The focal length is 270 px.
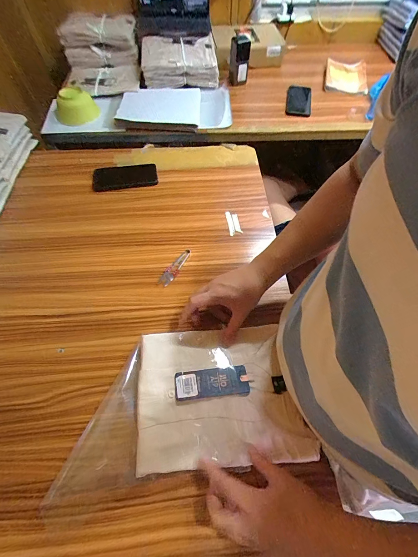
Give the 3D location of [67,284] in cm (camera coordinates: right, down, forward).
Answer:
(-29.7, 1.3, 56.5)

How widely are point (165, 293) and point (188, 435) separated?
264 millimetres

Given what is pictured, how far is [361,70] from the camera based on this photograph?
0.95 meters

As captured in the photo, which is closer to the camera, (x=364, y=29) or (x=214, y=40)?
(x=214, y=40)

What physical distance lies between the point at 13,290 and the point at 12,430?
10.50 inches

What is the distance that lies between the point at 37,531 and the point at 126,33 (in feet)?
4.62

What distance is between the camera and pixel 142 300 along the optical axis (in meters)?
0.55

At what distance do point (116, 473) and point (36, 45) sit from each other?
1.37m

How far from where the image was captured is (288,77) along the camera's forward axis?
3.459 ft

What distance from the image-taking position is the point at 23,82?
3.842 ft

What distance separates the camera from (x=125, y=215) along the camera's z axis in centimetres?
66.8

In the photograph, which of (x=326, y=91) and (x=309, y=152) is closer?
(x=326, y=91)

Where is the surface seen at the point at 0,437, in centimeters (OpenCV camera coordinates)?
(-32.4, 24.7, 42.0)

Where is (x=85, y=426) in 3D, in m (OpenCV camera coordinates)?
(-0.198, 0.236, 0.431)

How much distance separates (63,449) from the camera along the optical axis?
415 mm

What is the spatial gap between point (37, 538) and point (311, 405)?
406 millimetres

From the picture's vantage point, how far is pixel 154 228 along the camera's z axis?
65.0 centimetres

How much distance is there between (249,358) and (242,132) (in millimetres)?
738

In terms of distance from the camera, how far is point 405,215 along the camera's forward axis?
0.19 metres

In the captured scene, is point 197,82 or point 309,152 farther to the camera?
point 309,152

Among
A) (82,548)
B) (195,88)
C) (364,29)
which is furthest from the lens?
(364,29)

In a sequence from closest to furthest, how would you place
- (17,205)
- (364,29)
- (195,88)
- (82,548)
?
(82,548) < (17,205) < (195,88) < (364,29)

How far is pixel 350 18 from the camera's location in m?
1.13
